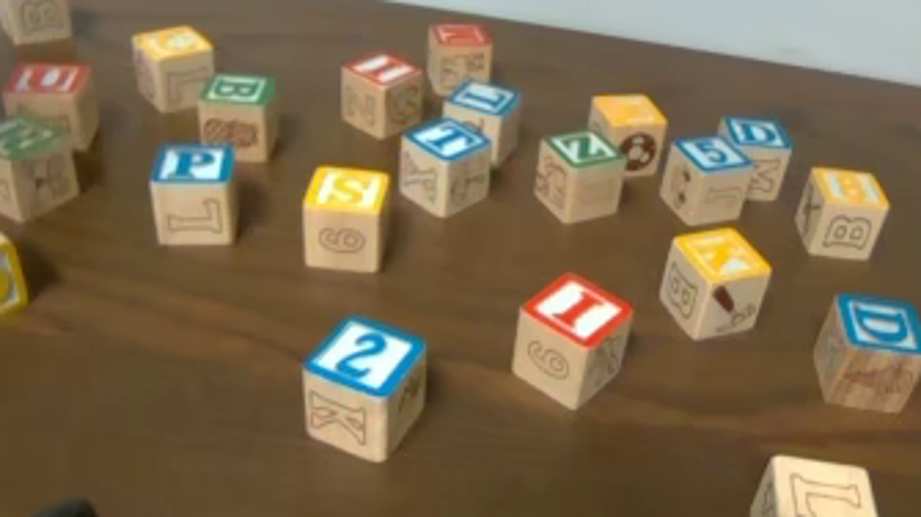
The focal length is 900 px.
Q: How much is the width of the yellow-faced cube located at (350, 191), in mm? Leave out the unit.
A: 33
